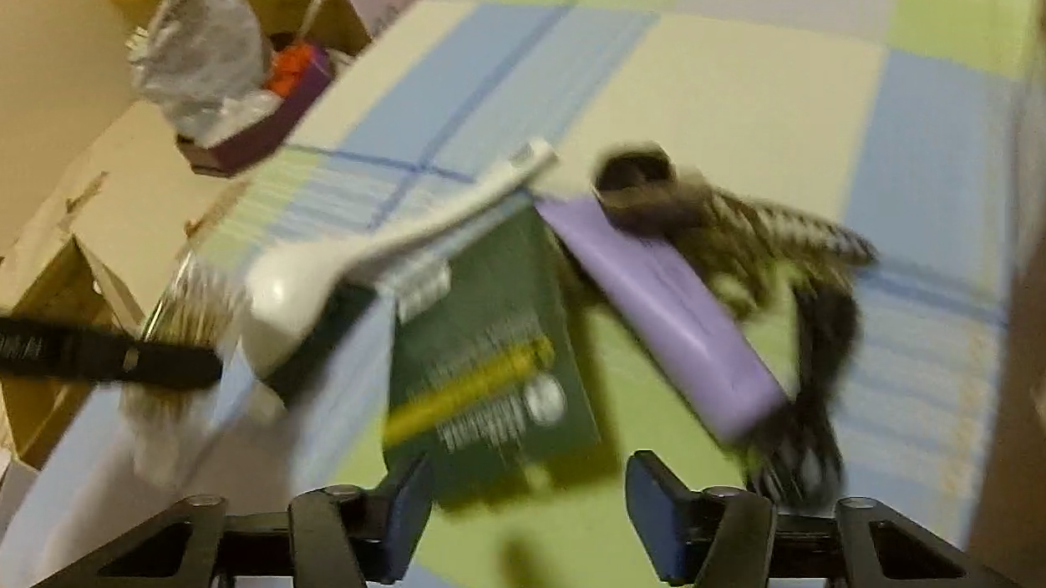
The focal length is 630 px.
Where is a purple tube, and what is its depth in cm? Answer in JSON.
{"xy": [698, 344], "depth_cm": 19.7}
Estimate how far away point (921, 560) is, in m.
0.070
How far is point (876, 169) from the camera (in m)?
0.252
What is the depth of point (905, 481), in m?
0.177
